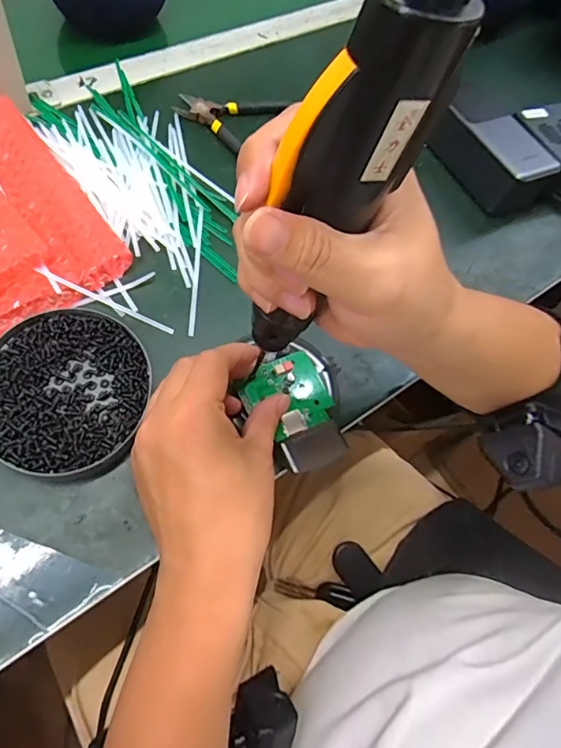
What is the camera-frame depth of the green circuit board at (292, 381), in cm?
32.8
